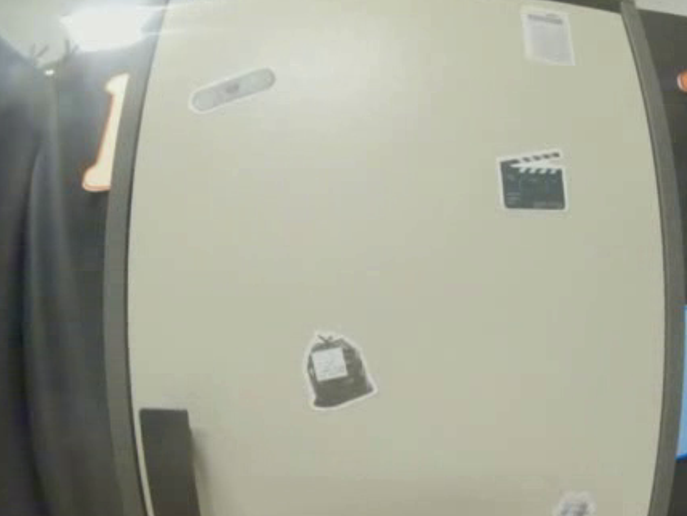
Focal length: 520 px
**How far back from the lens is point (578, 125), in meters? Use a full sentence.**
The depth of point (578, 125) is 0.327 meters.

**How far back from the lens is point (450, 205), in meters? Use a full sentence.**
The depth of point (450, 205) is 0.321 meters.

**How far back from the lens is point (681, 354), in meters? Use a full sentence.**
The depth of point (681, 354) is 0.296 meters.

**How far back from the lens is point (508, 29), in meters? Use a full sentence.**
The depth of point (508, 29) is 0.341 meters.

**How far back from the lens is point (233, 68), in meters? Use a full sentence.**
The depth of point (233, 68) is 0.342 meters.

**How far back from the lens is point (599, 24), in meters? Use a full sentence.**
The depth of point (599, 24) is 0.340 meters.

